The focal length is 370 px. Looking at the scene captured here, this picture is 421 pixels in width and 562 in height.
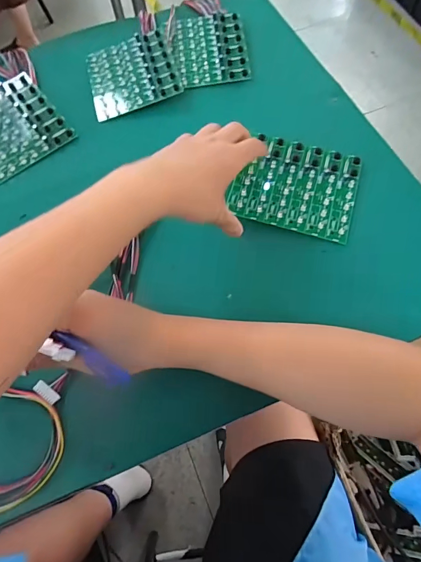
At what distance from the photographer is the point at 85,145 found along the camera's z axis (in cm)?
47.5

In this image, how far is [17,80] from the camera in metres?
0.494

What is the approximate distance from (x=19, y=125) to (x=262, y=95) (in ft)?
1.053

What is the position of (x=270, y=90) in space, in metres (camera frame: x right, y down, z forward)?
(0.080, -0.252, 0.486)

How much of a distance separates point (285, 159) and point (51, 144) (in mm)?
296

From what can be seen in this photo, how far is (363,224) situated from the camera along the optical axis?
40.5 centimetres

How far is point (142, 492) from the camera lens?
2.850ft

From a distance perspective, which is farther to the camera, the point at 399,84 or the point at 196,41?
the point at 399,84

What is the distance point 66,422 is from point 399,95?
1567 millimetres

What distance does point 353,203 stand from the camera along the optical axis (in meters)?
0.411

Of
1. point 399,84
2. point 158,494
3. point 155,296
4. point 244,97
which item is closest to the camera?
point 155,296

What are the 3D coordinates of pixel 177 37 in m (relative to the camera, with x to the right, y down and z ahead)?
(-0.047, -0.351, 0.529)

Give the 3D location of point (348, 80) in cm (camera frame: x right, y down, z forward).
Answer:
(55.0, -80.0, 146.1)

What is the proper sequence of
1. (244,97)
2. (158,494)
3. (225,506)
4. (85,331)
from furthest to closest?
(158,494) → (225,506) → (244,97) → (85,331)

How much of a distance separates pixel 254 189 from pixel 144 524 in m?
0.870

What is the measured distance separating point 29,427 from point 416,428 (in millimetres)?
324

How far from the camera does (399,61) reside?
1.426 meters

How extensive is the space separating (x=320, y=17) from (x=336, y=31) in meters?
0.096

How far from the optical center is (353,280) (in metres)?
0.402

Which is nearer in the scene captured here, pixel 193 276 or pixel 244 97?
pixel 193 276

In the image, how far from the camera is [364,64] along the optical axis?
147.6cm

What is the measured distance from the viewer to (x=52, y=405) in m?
0.337

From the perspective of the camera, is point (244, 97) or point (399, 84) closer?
point (244, 97)
